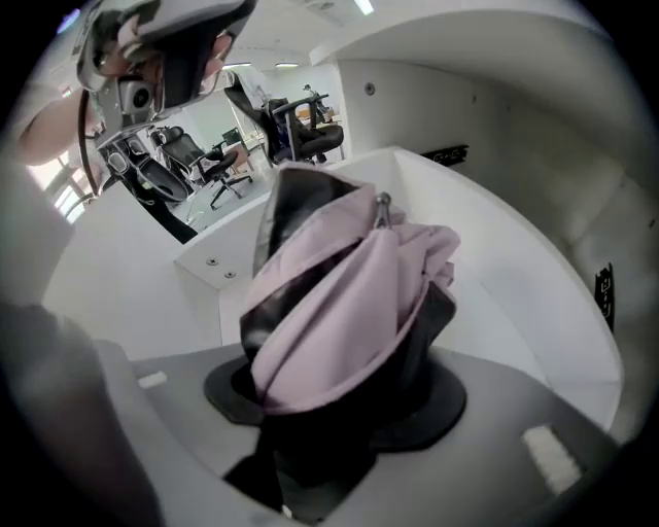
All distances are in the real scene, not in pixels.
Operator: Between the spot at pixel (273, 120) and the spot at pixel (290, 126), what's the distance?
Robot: 0.296 m.
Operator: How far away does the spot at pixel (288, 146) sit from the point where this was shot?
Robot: 0.963 m.
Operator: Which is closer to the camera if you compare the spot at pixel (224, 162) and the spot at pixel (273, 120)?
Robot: The spot at pixel (273, 120).
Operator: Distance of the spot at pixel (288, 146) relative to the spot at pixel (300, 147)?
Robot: 0.209 m.
